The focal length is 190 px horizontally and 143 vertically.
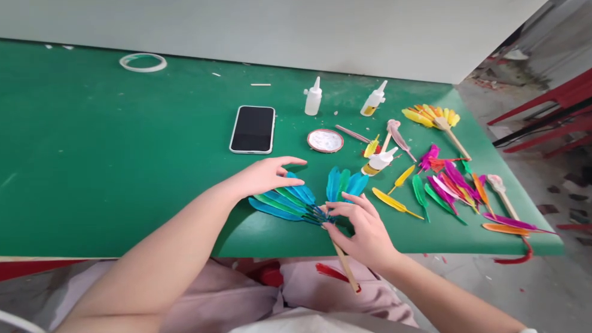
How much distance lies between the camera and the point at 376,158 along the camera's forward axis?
0.960 ft

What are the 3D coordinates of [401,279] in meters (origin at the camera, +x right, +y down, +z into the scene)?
(0.129, 0.183, 0.210)

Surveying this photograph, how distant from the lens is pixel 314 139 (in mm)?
384

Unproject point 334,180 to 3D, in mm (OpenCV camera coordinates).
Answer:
(66, 31, 314)

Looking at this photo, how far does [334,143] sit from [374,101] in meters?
0.156

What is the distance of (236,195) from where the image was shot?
243 millimetres

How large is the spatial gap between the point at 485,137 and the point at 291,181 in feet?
1.691

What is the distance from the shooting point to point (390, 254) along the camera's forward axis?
219 mm

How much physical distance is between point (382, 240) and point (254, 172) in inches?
8.08

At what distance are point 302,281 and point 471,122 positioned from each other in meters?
0.637

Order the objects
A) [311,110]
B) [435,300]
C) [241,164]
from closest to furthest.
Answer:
[435,300] → [241,164] → [311,110]

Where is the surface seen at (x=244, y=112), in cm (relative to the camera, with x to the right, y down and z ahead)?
(-10.6, -14.7, 40.6)

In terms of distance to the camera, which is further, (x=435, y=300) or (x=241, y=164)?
(x=241, y=164)

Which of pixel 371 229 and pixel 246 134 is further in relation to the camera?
pixel 246 134

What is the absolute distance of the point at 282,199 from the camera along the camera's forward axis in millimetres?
295

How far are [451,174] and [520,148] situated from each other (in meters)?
1.898

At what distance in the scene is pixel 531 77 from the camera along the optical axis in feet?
5.766

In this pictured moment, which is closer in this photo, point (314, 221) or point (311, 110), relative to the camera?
point (314, 221)

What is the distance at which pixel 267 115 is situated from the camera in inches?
15.99

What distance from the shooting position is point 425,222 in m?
0.292

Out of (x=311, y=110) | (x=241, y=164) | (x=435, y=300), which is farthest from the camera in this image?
(x=311, y=110)

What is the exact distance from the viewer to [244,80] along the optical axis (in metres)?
0.489

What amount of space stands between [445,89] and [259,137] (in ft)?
1.898
